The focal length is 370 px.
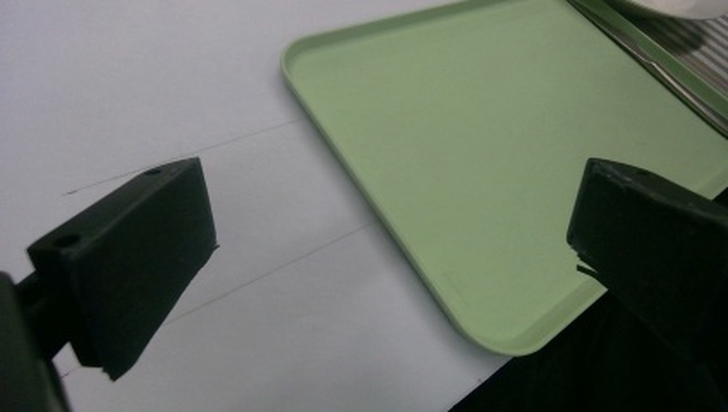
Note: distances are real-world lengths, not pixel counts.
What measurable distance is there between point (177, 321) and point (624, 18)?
52.2 centimetres

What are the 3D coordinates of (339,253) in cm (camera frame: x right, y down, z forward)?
(-1.3, 2.7, 21.2)

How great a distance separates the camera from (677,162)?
31.0cm

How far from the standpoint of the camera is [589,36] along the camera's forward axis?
1.262 feet

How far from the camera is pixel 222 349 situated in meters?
0.17

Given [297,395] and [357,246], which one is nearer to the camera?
[297,395]

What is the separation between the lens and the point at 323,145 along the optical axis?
24.9 cm

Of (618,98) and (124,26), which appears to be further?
(618,98)

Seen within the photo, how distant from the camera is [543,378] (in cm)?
19.9

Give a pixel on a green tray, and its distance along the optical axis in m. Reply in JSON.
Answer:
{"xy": [481, 145], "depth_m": 0.276}

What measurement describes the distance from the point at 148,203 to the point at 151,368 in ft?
0.43

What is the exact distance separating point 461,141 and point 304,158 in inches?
4.57

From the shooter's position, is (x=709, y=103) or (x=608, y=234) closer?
(x=608, y=234)

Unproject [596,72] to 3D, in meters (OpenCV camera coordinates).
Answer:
(0.225, -0.127, 0.353)

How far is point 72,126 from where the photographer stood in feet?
0.71

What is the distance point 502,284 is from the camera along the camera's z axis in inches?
8.72

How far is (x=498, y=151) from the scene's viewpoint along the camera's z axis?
276 millimetres
